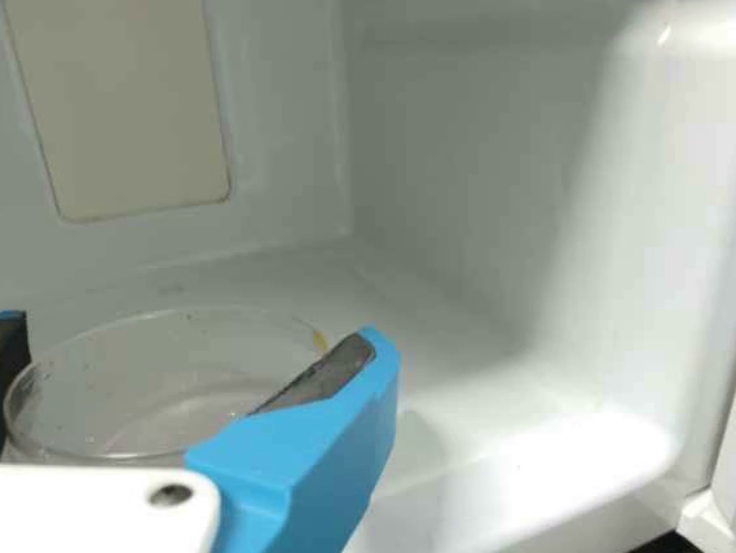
nearest to cam (the point at column 277, row 33|the point at column 693, row 20): The point at column 693, row 20
real distance the point at column 158, row 165 to the point at column 461, row 203: 18.5 cm
depth reading for the point at column 431, row 486: 18.9 cm
the point at column 547, row 508 vs the point at column 550, row 337 closest: The point at column 547, row 508
camera range to the point at column 158, row 165: 34.9 cm
straight-line distance the point at column 547, row 508 to the point at column 693, row 20: 14.5 cm
